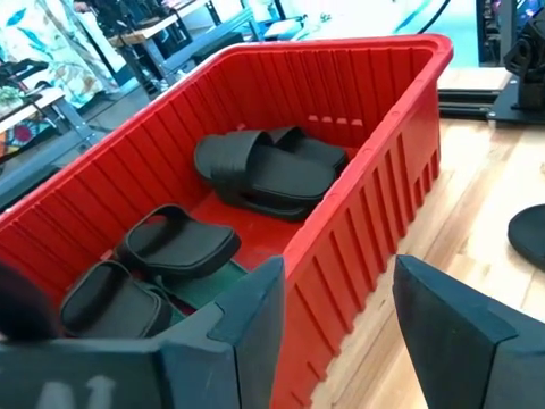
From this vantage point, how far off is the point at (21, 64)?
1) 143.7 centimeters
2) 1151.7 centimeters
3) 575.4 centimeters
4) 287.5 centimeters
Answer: 4) 287.5 centimeters
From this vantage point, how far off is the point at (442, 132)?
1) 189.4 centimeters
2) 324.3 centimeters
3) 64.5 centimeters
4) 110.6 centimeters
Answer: 3) 64.5 centimeters
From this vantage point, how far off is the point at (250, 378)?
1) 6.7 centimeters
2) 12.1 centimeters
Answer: 1) 6.7 centimeters
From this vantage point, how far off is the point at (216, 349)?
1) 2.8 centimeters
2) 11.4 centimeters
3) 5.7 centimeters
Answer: 3) 5.7 centimeters
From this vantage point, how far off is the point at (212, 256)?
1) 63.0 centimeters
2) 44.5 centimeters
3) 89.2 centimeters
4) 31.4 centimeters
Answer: 2) 44.5 centimeters
